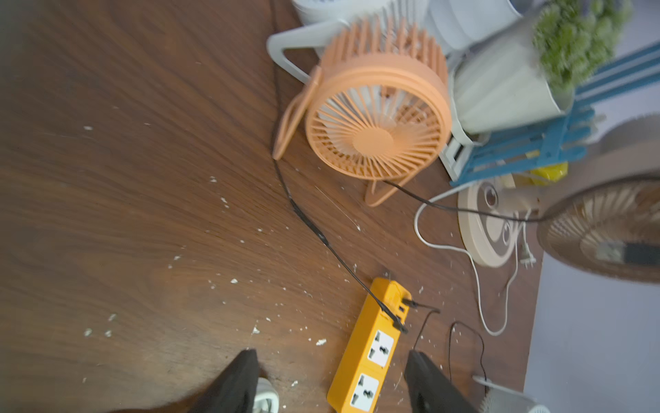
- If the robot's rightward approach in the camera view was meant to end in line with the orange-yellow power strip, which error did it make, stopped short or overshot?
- Stopped short.
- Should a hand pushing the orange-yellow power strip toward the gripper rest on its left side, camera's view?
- No.
